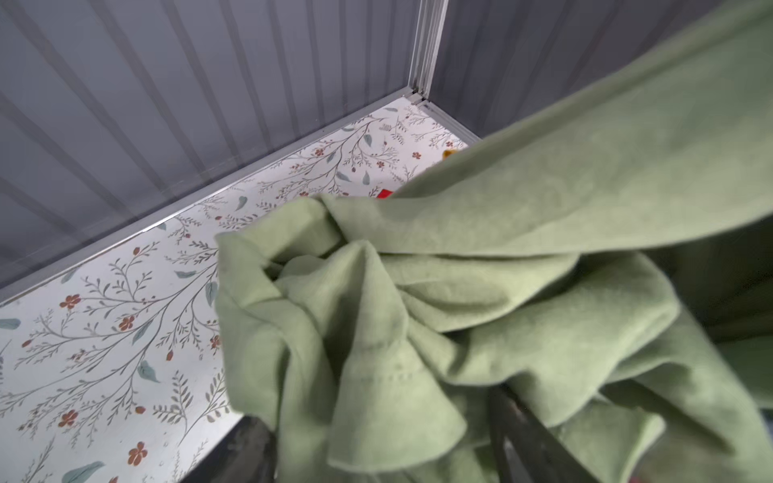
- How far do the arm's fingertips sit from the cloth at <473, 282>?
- About 5.0 cm straight-line.
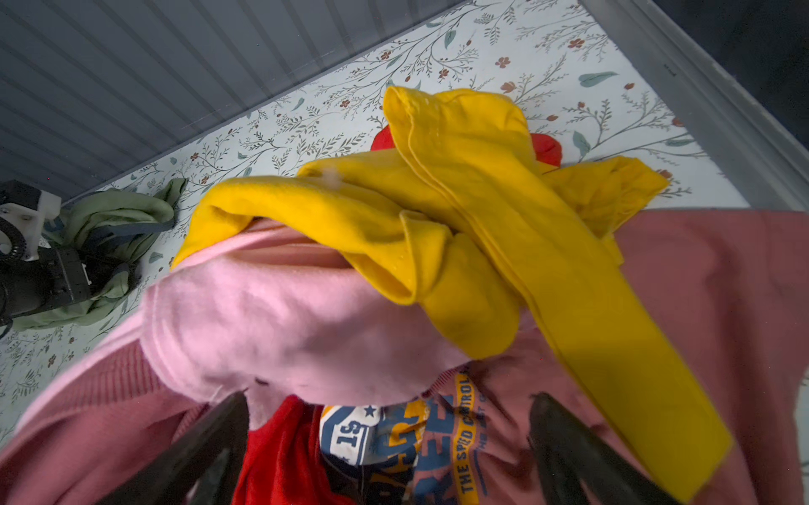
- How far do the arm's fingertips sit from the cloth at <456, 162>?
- About 11.3 cm straight-line.
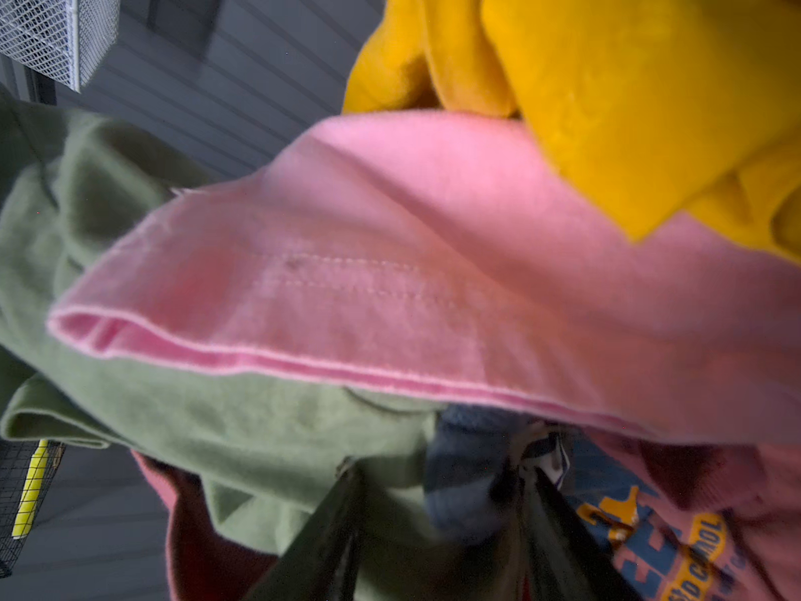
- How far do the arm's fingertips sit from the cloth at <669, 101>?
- About 9.5 cm straight-line.
